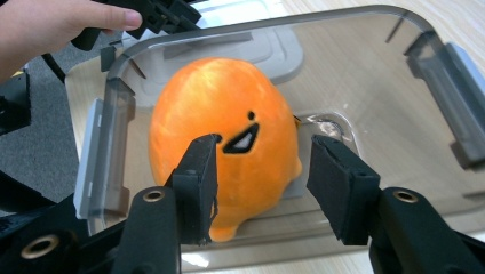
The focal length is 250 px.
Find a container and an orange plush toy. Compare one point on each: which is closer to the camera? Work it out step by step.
Container: at (379, 86), depth ≈ 23.1 cm
Orange plush toy: at (221, 99), depth ≈ 15.1 cm
Comparison: 15.1 < 23.1
Closer: orange plush toy
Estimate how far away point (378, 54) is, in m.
0.211
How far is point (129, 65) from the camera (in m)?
0.189
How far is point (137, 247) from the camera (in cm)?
5.2
